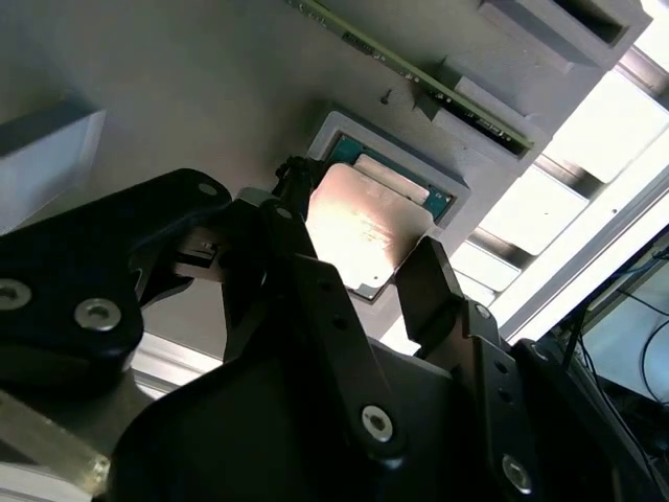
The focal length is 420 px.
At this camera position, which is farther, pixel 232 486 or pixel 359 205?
pixel 359 205

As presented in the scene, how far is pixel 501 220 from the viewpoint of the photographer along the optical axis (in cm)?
17.2

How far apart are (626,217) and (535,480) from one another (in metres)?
0.145

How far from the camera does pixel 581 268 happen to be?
18.6 centimetres

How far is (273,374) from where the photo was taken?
0.076m

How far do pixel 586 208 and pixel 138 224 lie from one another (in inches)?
6.61

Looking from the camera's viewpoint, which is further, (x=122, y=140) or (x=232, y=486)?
(x=122, y=140)

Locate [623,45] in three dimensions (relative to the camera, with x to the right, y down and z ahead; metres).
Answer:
(0.077, -0.054, 0.109)

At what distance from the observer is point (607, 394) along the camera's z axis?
1392mm

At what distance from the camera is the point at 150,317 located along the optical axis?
0.630 feet

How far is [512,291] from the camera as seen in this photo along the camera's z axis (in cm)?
19.2

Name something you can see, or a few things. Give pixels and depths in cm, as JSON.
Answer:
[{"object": "cpu", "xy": [361, 235], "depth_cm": 15.0}]

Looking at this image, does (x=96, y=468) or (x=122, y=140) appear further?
(x=122, y=140)

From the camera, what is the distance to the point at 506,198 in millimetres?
166

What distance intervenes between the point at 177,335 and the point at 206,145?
0.098m

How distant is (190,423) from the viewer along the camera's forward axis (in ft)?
0.200

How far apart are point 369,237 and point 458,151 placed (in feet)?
0.146

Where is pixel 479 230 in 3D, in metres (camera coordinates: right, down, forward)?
(0.062, -0.007, 0.175)
